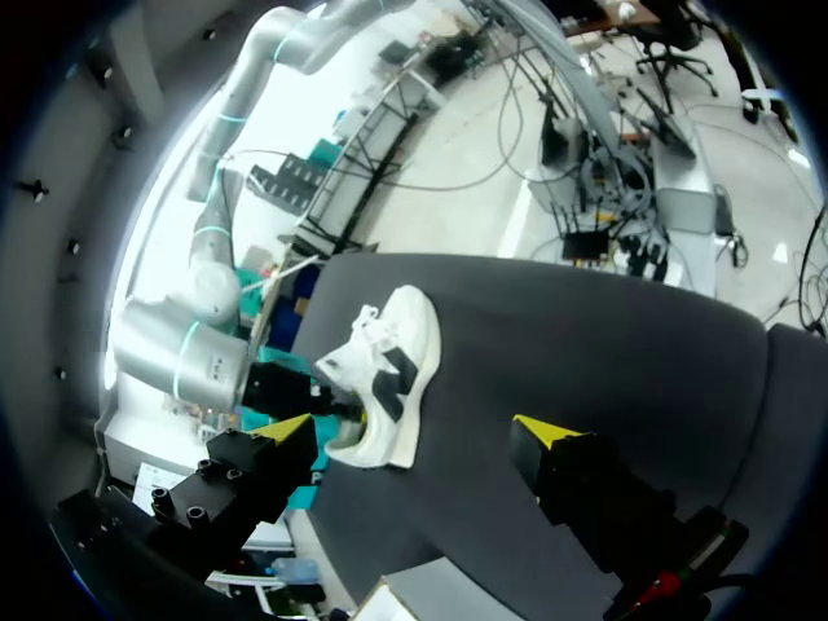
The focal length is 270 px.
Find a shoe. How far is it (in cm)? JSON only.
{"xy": [386, 362], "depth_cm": 35.9}
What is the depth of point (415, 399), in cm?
37.7
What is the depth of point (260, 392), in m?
0.270
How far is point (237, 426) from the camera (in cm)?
226.5
